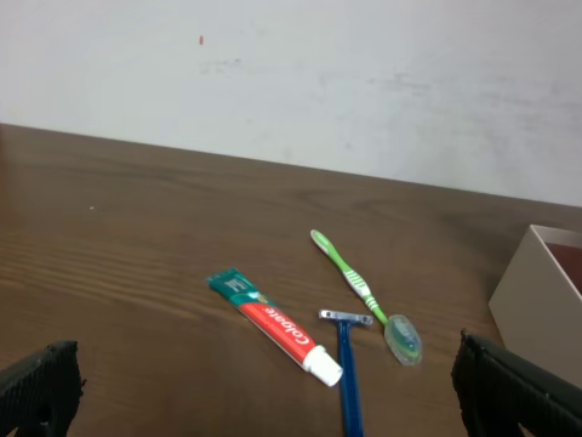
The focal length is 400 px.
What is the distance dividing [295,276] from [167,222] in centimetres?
16.3

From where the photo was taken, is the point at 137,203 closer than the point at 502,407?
No

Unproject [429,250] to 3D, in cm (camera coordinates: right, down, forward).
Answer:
(15.7, 3.7, 46.3)

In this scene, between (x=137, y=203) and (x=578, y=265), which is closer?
(x=578, y=265)

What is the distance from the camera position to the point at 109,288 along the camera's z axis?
13.42 inches

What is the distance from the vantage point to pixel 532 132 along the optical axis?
0.578 meters

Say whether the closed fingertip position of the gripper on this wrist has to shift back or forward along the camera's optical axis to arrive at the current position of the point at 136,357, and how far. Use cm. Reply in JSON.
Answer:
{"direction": "forward", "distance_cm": 18.7}

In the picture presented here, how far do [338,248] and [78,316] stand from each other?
26.8cm

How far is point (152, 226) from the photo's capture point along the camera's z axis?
0.434 meters

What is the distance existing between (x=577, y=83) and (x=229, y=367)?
0.567 meters

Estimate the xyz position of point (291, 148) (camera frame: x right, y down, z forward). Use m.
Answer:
(-0.001, -0.109, 0.619)

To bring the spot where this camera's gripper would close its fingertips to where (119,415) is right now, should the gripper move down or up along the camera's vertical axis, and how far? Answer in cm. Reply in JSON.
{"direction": "down", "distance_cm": 9.3}

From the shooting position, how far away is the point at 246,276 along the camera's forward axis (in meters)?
0.380

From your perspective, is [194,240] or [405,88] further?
[405,88]

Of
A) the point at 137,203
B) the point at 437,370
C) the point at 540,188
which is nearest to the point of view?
the point at 437,370

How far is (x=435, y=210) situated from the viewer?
55.6 cm

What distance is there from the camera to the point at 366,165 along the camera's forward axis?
624mm

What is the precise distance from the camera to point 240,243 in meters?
0.428

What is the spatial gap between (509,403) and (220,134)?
1.933ft

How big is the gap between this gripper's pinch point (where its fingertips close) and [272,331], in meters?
0.217

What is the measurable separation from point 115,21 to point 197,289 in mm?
427

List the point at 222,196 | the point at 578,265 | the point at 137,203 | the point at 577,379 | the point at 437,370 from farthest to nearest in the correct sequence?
1. the point at 222,196
2. the point at 137,203
3. the point at 578,265
4. the point at 437,370
5. the point at 577,379

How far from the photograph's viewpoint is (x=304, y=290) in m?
0.374

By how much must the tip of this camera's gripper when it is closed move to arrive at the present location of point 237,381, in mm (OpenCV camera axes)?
(-31, 82, 183)

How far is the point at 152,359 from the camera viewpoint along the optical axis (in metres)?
0.282

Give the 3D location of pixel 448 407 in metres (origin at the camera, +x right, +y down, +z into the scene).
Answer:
(0.110, 0.134, 0.286)

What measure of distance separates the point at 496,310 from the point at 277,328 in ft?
0.675
